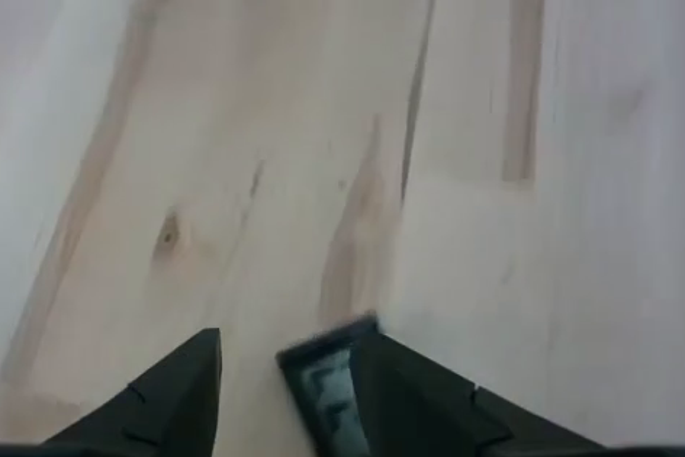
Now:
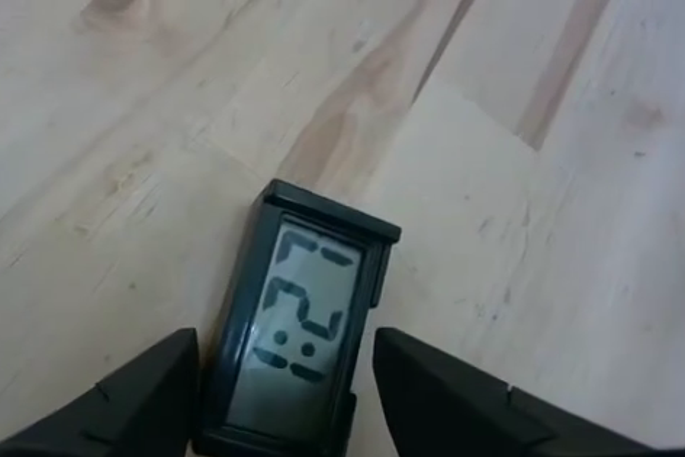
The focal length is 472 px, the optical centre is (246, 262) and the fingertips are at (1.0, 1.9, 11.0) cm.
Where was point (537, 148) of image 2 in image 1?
[530, 180]
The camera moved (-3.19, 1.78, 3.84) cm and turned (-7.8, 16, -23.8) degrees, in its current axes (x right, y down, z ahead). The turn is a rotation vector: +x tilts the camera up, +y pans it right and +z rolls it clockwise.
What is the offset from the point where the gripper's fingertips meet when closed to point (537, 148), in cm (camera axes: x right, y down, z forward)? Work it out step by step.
Match in image 1: (530, 180)
Lens distortion: small
Without the rotation = (530, 180) rotated by (7.8, -16, 23.8) degrees = (398, 213)
Shift in x = 398 - 537 = -139 px
Pixels from centre = 398 - 246 = 152 px
Depth = (focal length * move right - pixels from centre * move ahead) / shift = (472 * (-3.19) - 152 * 3.84) / (-139) = (-1505.68 - 583.68) / (-139) = -2089.36 / (-139) = 15.0 cm
Right of the camera: about 9.4 cm
Down from the camera: about -3.7 cm
From the fingertips = (right, down, depth) - fingertips = (9.4, -3.7, 15.0) - (1.0, 1.9, 11.0) = (8.4, -5.6, 4.0) cm
Between the fingers? no
